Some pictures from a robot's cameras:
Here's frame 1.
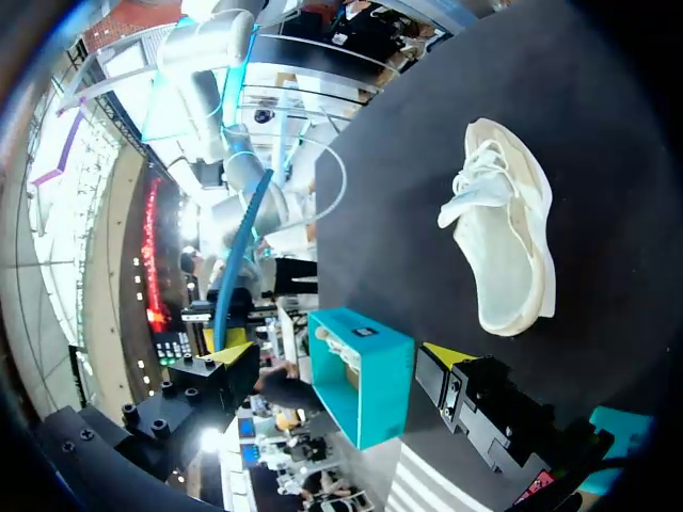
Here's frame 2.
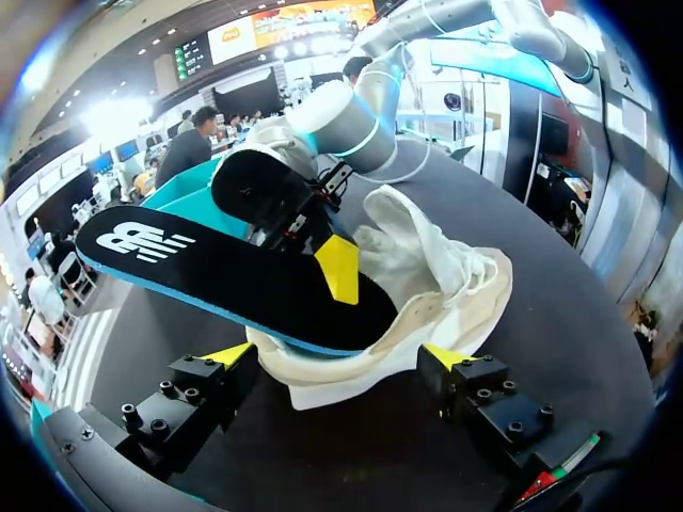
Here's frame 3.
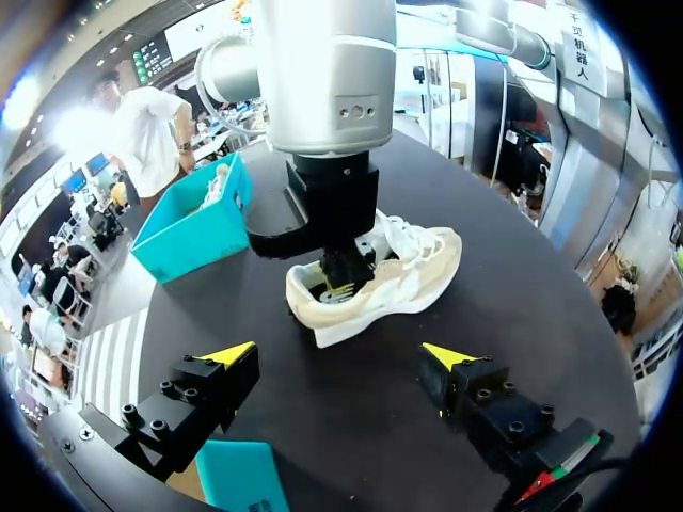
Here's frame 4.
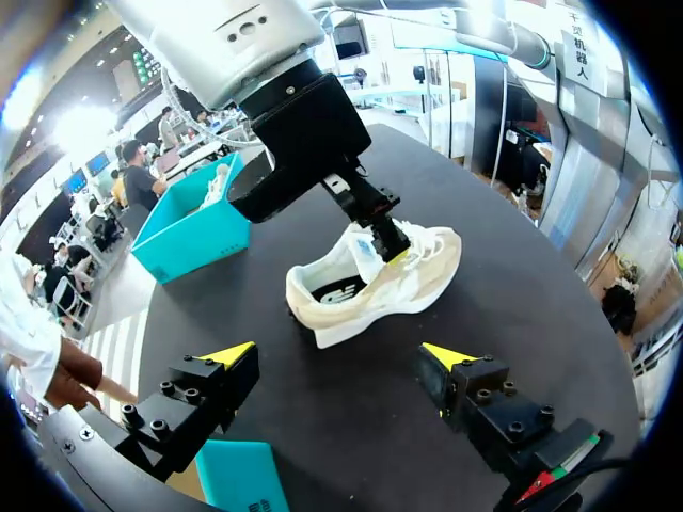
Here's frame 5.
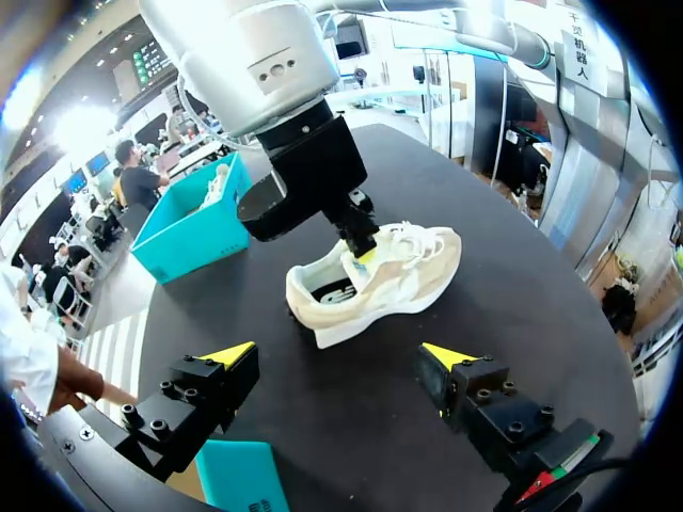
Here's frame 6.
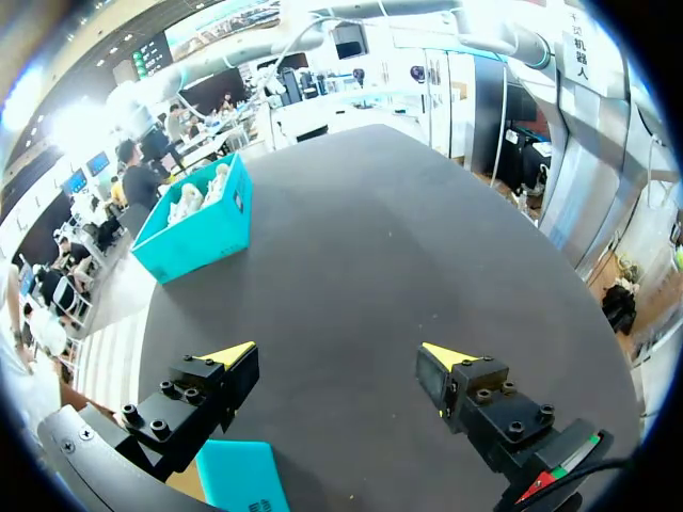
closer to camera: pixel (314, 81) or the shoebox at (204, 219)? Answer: the shoebox at (204, 219)
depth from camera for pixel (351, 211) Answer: approx. 51 cm
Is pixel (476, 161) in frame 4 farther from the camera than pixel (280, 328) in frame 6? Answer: yes
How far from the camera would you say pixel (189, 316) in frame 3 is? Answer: approx. 39 cm
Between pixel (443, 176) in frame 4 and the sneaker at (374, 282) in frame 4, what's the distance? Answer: approx. 46 cm
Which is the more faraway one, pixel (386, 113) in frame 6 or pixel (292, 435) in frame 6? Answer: pixel (386, 113) in frame 6
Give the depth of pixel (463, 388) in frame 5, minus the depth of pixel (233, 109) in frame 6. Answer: -335 cm
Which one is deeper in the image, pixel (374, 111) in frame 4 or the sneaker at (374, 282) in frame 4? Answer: pixel (374, 111) in frame 4
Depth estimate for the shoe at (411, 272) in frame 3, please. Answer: approx. 28 cm
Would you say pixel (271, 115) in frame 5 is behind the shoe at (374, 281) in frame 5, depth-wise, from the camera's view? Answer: no
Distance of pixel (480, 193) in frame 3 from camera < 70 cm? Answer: yes
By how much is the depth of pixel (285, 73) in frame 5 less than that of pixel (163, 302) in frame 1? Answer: 492 cm
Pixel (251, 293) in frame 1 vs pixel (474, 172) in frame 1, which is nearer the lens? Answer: pixel (474, 172) in frame 1
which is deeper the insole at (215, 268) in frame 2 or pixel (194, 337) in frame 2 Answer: pixel (194, 337) in frame 2
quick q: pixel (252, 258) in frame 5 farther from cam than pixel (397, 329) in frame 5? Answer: yes
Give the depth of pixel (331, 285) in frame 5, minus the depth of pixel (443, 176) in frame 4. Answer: -22 cm
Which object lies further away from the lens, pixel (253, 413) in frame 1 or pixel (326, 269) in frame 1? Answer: pixel (253, 413) in frame 1
